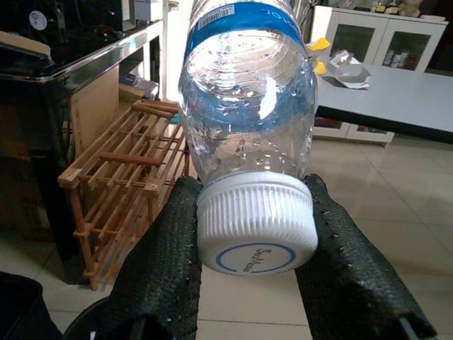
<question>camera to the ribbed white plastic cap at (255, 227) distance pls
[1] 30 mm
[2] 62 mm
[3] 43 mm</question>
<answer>2</answer>
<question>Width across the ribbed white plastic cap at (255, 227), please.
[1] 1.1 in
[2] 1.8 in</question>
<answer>1</answer>
